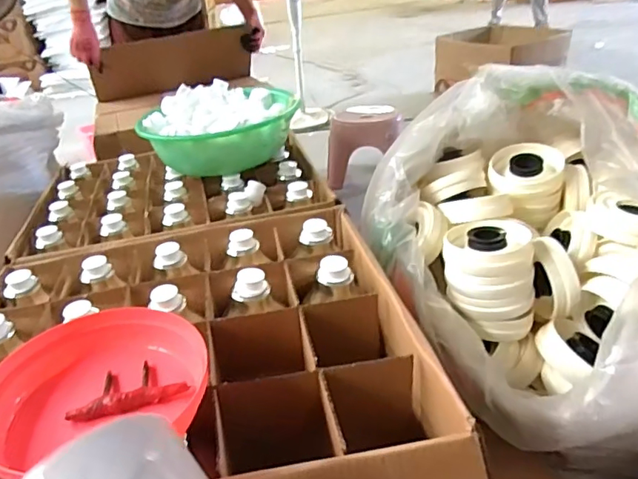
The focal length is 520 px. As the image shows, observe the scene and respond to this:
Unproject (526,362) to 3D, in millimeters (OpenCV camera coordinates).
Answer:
(334, 199, 881)

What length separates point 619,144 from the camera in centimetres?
96.9

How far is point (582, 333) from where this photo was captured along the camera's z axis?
87.1cm

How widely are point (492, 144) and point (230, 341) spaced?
0.715 metres

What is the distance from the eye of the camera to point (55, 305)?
73.6 cm

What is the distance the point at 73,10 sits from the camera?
4.929 ft

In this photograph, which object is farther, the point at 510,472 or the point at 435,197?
the point at 435,197

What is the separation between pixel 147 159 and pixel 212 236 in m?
0.551

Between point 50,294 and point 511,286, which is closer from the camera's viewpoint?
point 50,294

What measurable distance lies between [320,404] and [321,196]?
0.532m

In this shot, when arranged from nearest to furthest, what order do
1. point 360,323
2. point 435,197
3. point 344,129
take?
point 360,323, point 435,197, point 344,129

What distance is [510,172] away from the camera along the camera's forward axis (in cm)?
107.6

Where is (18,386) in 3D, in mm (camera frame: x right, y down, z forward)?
(-322, 158, 524)

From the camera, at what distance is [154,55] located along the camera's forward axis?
190.3cm

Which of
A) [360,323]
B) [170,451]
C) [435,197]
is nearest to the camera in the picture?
[170,451]

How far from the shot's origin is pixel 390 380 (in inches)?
24.04

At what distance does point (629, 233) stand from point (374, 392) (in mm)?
554

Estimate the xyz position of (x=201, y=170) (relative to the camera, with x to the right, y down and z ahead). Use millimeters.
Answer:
(-250, -146, 1077)

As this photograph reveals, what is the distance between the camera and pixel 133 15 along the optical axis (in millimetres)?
1796

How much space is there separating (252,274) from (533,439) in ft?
1.371

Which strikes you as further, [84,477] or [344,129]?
[344,129]

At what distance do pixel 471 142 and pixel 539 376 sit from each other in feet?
1.561

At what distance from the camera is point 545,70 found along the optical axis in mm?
1037
